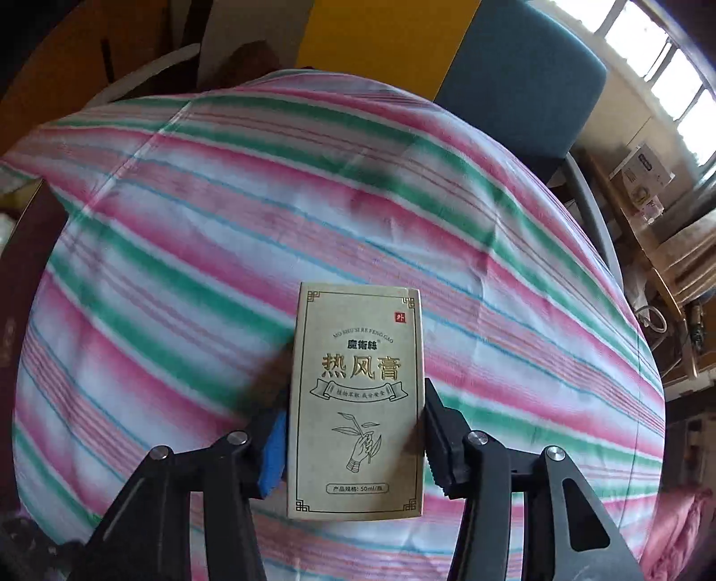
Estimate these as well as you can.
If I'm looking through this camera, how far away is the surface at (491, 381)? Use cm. 17.6
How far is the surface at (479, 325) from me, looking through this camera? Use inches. 7.5
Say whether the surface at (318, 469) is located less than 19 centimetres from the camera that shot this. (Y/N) Y
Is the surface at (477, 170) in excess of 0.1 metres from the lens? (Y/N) Y
